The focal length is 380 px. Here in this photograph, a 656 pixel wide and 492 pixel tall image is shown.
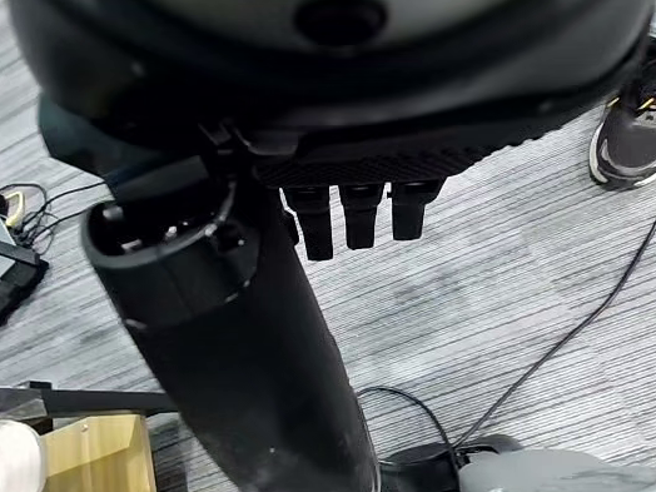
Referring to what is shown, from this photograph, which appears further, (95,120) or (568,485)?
(568,485)

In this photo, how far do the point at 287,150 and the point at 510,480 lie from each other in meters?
0.33

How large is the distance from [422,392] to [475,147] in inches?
20.26

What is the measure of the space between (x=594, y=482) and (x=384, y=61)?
28.2 centimetres

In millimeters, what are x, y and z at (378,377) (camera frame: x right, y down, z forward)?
(74, 192, 540)

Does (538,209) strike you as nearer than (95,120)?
No

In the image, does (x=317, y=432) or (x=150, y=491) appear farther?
(x=150, y=491)

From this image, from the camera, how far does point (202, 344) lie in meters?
0.07

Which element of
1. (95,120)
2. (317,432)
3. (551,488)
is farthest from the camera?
(551,488)

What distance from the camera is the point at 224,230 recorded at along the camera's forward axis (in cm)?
6.8

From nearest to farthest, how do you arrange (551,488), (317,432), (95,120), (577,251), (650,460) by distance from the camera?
(95,120), (317,432), (551,488), (650,460), (577,251)

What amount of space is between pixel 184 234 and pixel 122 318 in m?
0.02

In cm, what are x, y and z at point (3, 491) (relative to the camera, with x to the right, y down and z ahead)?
(-26.4, 19.9, 28.2)

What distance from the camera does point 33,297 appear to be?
0.74 meters

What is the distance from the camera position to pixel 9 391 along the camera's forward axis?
34.2cm

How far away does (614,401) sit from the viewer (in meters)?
0.46

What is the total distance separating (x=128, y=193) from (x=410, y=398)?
52.6cm

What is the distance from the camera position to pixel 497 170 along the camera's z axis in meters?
0.60

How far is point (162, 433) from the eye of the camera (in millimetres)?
572

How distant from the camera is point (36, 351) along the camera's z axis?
0.70 metres

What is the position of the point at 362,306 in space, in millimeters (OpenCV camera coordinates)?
(53, 94, 585)

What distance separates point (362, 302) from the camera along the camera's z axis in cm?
58.8
